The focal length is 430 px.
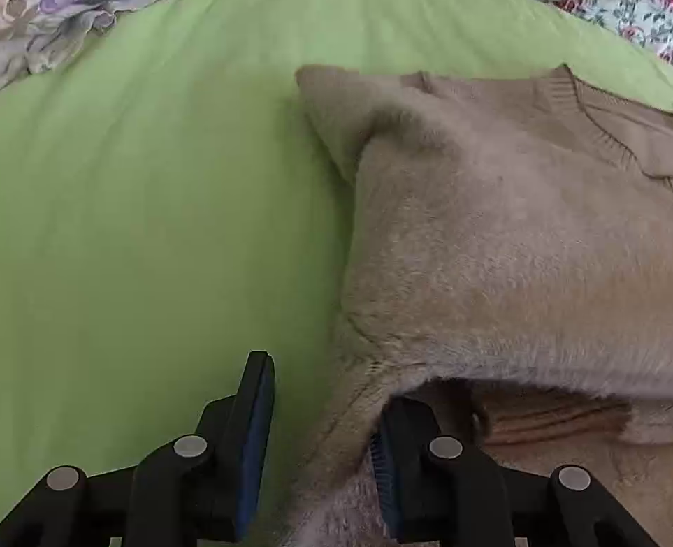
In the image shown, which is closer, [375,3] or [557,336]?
[557,336]

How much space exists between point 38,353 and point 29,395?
1.5 cm

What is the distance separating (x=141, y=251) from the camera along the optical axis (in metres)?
0.147

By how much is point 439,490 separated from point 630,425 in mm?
99

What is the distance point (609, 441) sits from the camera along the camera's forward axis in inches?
4.71

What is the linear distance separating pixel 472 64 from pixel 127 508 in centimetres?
29.5

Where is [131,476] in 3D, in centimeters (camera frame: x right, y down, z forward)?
(-3.9, 4.0, 7.1)

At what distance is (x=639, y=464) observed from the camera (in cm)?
11.2

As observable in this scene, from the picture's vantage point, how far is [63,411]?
0.108 meters

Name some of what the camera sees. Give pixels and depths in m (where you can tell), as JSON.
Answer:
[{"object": "beige fuzzy sweater", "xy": [550, 232]}, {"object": "lime-green sheet", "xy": [47, 274], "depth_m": 0.134}, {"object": "brown ribbed cuff", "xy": [557, 414], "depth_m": 0.120}]

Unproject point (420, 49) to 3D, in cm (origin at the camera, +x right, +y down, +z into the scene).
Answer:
(5.7, -14.7, 25.3)

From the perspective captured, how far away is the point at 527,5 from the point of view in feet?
1.049

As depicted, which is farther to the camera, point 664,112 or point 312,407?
point 664,112

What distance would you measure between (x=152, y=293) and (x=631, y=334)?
15.6 cm

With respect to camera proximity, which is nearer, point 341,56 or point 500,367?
point 500,367

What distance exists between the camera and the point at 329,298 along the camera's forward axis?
0.485 feet

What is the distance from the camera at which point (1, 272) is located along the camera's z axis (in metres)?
0.130

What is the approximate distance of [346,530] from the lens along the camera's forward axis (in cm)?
9.7
